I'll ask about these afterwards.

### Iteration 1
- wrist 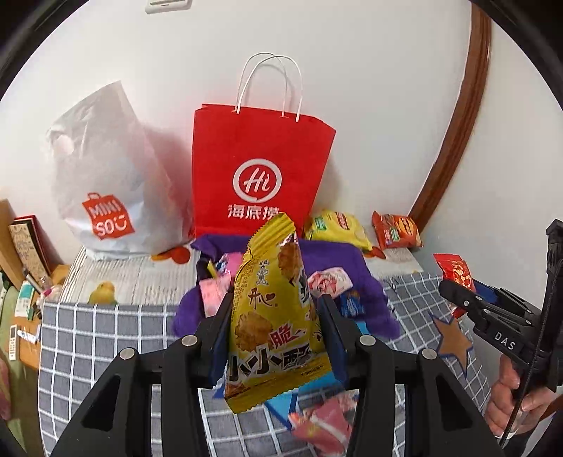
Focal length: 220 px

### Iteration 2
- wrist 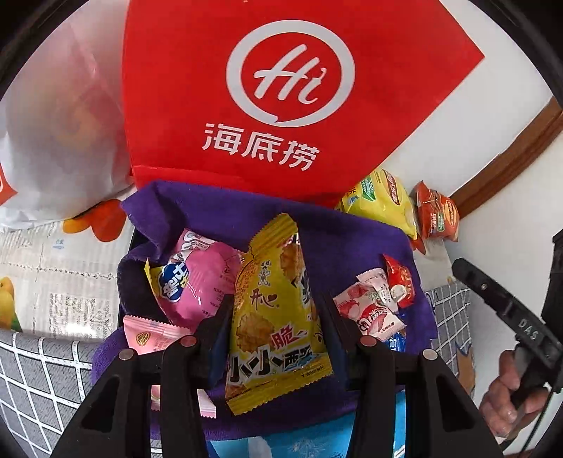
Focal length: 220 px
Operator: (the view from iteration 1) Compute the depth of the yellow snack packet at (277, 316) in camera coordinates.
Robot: 3.4 in
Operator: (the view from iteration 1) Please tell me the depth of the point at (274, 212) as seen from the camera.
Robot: 15.9 in
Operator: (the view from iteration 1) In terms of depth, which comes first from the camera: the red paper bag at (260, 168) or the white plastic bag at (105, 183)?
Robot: the white plastic bag
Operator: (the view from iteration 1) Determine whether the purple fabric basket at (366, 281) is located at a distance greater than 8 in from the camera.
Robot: yes
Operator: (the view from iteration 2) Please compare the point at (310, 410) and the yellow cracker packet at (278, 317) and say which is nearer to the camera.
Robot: the yellow cracker packet at (278, 317)
